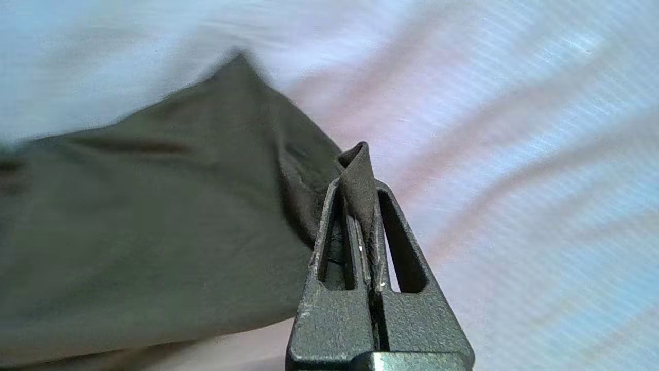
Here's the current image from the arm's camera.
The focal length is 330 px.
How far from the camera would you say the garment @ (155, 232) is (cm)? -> I'd say 19.3cm.
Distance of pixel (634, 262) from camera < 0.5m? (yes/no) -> Yes
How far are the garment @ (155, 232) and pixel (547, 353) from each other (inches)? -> Looks like 11.1in.
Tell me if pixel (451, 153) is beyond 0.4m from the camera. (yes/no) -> No
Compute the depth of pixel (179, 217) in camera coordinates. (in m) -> It's roughly 0.196m from the lens.
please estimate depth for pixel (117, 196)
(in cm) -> 18.9cm, roughly.
